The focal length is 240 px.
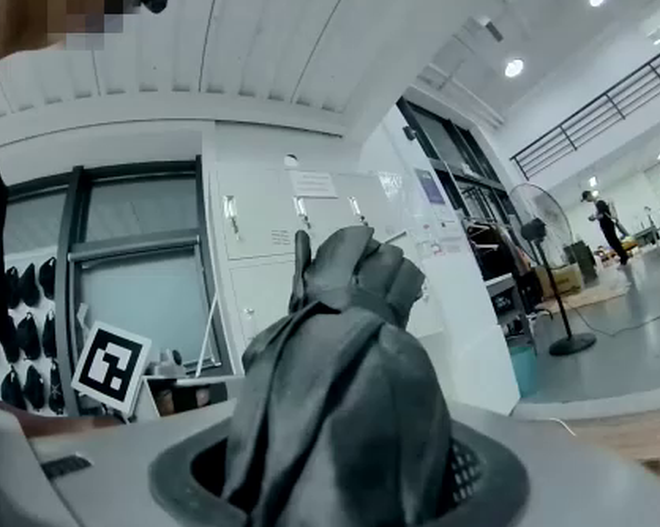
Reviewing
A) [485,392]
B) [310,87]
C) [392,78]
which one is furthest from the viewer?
[310,87]

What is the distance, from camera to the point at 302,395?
6.9 cm

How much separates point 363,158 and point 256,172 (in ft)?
4.84

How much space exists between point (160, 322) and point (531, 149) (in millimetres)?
7376

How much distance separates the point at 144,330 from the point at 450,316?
172.9cm

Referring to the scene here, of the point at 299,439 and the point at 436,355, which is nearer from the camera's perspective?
the point at 299,439

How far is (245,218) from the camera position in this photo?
35.13 inches

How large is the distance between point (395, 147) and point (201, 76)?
6.743 feet

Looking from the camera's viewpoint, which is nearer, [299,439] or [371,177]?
[299,439]

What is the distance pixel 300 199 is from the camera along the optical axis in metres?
1.04

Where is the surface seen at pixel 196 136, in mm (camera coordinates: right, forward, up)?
(-976, 1532, 936)

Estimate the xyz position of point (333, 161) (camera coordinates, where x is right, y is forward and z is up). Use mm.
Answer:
(29, 1971, 873)

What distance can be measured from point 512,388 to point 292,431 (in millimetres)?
1634

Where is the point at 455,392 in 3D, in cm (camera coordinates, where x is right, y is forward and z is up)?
(59.7, 95.8, -61.1)

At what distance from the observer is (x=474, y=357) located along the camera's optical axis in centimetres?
102.9

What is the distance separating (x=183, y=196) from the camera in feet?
5.34

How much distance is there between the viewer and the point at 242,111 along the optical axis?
1631 millimetres

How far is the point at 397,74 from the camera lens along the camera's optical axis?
153.5cm

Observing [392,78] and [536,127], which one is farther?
[536,127]

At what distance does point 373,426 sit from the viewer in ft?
0.21

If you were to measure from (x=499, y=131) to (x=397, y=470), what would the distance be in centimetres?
751.7

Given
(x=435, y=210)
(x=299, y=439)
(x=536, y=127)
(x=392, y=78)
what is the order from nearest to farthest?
(x=299, y=439) < (x=392, y=78) < (x=435, y=210) < (x=536, y=127)

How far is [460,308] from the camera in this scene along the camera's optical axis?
1177 mm
